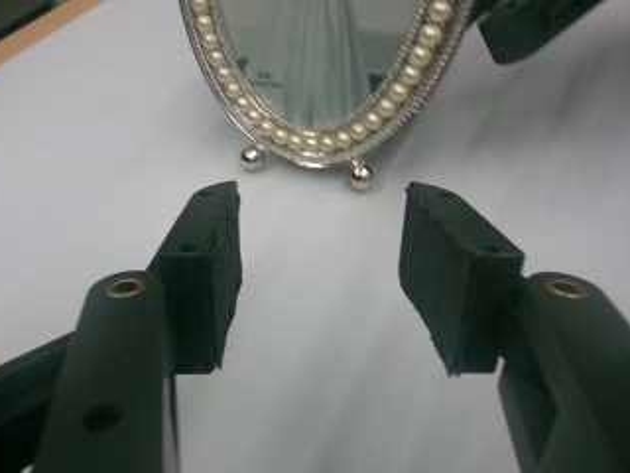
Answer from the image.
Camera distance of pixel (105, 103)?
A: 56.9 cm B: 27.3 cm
B
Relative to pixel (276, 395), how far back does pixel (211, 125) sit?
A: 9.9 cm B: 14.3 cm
A
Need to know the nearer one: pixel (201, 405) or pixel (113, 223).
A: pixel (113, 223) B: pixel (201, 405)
B
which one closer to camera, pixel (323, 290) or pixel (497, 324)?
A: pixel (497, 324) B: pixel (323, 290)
A
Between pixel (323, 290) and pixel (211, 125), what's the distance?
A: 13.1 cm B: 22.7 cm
A
